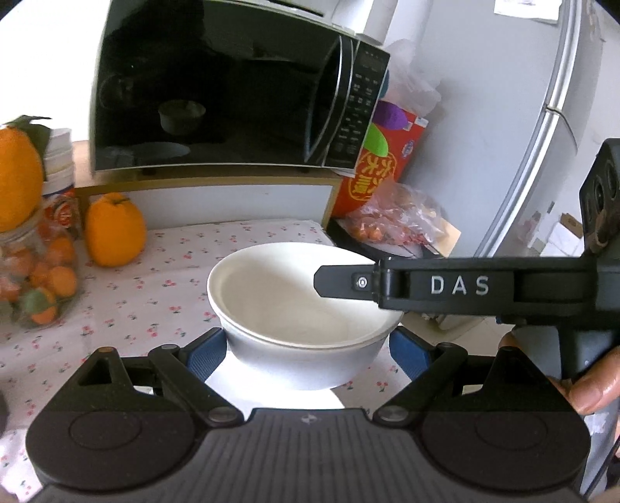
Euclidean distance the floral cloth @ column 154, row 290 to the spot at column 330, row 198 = 42.1 centimetres
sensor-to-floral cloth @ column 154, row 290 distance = 34.1 centimetres
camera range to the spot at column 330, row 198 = 62.7 centimetres
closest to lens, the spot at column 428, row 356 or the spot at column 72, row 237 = The spot at column 428, row 356
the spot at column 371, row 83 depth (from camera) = 42.8 centimetres
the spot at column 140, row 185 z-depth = 40.1 centimetres
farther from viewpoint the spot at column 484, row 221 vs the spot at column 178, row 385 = The spot at column 484, row 221
